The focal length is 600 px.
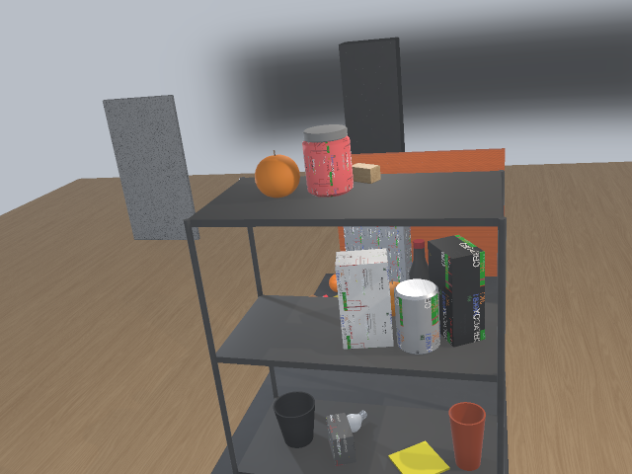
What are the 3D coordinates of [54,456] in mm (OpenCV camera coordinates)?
(-1105, 930, 2539)

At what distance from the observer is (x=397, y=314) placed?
1.010m

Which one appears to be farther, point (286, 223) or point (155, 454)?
point (155, 454)

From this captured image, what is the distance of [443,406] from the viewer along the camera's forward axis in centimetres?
130.9

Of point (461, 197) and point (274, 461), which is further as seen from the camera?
point (274, 461)

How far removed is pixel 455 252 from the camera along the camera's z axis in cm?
98.6

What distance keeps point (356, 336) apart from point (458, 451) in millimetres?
298

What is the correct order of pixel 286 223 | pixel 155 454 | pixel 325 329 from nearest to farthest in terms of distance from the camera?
pixel 286 223 < pixel 325 329 < pixel 155 454

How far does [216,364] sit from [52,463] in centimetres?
183.4

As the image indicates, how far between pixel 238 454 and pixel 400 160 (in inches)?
46.44

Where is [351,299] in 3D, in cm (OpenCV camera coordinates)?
(5.9, 10.6, 101.8)

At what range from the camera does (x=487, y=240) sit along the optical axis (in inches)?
82.18

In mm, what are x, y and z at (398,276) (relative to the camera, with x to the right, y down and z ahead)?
(248, 117, 1807)

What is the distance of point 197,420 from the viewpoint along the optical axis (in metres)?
2.669

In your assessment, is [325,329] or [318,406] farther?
[318,406]

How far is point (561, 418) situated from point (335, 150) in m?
1.948

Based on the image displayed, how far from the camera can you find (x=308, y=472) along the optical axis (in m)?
1.149

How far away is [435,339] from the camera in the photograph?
1011 millimetres

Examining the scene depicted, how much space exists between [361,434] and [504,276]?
53.6cm

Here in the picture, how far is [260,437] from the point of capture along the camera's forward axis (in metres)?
1.257

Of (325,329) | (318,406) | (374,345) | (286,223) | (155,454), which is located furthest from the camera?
(155,454)

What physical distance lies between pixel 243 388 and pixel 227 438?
1761mm

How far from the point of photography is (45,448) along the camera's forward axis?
2.594 m
